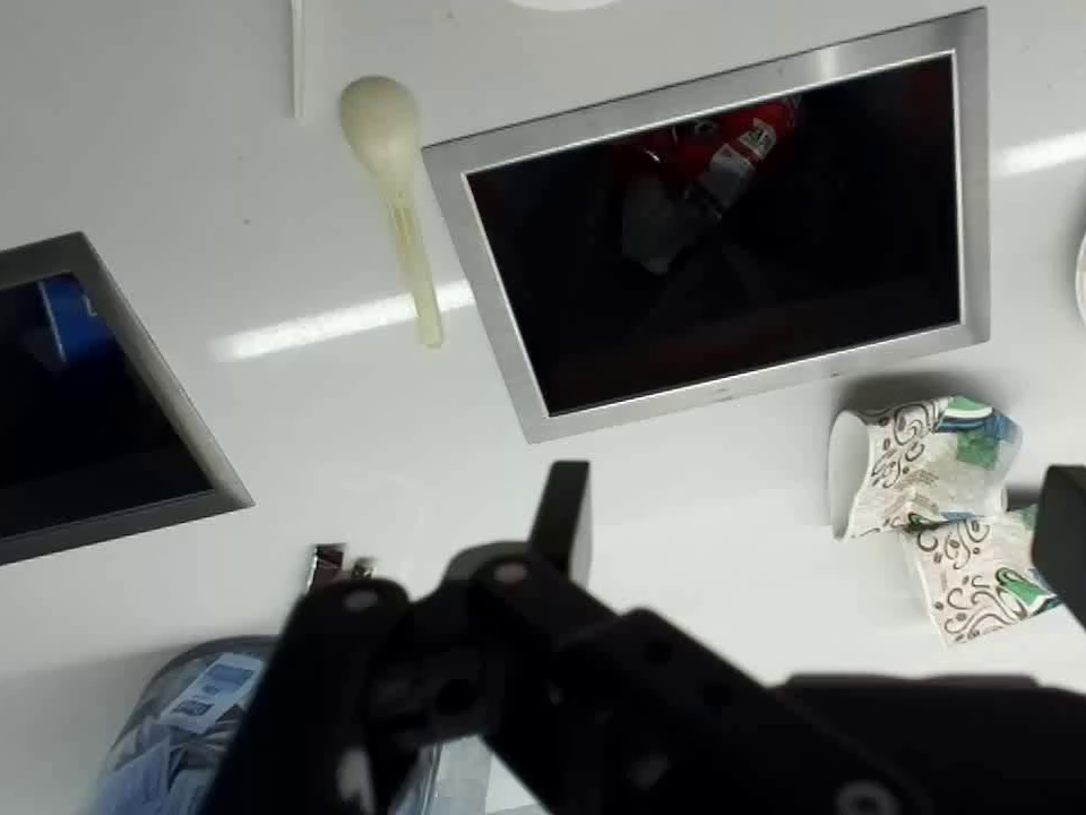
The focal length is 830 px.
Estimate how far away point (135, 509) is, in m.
0.531
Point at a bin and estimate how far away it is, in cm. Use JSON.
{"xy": [972, 181], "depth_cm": 44.8}
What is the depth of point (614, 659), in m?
0.090
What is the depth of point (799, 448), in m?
0.537
